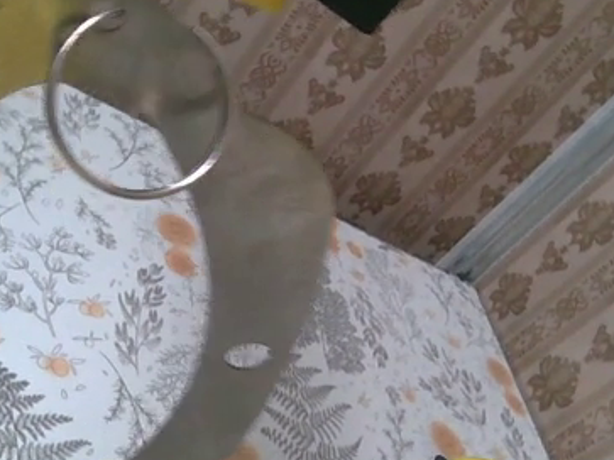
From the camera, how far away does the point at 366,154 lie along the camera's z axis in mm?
820

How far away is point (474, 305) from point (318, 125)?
29.5 cm

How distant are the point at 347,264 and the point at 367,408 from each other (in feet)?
0.628

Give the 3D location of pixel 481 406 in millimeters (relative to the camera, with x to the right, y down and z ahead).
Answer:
(175, 178, 671)

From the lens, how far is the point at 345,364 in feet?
1.909

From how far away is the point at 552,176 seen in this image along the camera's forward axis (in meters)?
0.856

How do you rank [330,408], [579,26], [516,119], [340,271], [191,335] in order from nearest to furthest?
[191,335] < [330,408] < [340,271] < [579,26] < [516,119]

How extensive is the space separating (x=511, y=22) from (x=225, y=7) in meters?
0.311

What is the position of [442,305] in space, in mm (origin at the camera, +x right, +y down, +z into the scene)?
(157, 88, 780)

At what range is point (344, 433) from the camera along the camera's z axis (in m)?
0.516

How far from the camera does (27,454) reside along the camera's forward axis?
34.6 cm

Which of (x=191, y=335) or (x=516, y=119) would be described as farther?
(x=516, y=119)

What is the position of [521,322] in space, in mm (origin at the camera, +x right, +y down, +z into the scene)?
(270, 116, 842)

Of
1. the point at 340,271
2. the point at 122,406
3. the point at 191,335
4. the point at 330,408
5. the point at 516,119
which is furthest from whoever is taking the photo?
the point at 516,119

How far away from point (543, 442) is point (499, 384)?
0.085 m

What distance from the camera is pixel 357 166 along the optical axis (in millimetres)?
830

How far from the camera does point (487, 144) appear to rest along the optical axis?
0.833 metres

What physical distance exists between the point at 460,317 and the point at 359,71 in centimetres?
30.8

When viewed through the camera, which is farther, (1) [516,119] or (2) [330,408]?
(1) [516,119]

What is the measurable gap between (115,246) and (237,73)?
299 millimetres

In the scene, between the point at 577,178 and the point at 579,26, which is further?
the point at 577,178

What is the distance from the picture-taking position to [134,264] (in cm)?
50.5

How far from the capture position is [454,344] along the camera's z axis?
0.730m
